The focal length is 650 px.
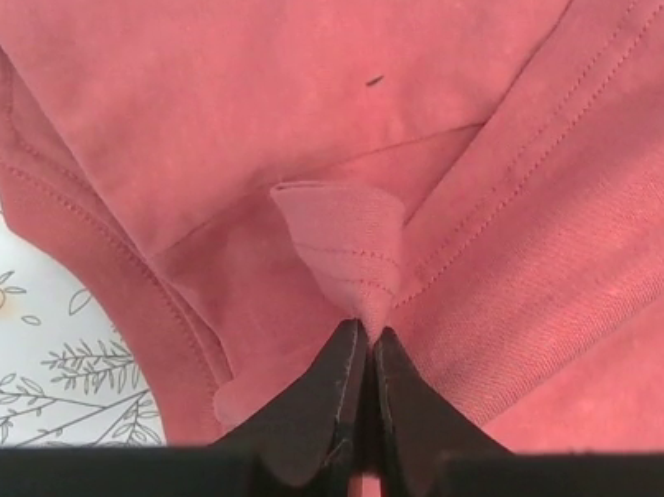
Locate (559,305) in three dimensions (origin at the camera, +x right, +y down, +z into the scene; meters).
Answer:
(0.057, 0.014, 0.158)

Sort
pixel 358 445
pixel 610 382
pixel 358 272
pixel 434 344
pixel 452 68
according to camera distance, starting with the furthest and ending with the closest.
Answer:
pixel 610 382, pixel 452 68, pixel 434 344, pixel 358 272, pixel 358 445

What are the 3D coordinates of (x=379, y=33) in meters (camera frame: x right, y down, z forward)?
(0.014, -0.062, 0.186)

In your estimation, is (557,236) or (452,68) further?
(452,68)

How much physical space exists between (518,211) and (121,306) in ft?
0.417

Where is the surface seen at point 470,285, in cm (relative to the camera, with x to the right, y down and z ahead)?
(3.7, 1.0, 17.1)

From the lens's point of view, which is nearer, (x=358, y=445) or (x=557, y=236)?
(x=358, y=445)

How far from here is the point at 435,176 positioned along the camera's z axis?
0.193m

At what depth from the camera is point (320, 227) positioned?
0.154 m

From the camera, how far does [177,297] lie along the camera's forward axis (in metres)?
0.206

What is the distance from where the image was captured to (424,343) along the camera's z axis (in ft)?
0.560

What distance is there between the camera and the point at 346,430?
8.5cm

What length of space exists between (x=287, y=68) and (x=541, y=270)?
0.297 feet

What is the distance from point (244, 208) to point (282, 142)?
0.072ft

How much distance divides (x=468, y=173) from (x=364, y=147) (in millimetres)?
32

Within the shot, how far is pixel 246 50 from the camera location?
186 mm

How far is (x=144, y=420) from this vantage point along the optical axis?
0.732 feet

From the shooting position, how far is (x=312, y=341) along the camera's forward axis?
0.650ft

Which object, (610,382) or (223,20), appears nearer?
(223,20)

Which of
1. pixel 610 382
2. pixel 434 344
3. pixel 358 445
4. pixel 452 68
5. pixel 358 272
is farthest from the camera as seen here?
pixel 610 382

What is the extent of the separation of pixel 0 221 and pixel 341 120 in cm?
11.8

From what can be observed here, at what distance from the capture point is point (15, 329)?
221mm

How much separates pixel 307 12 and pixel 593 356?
14.2 cm
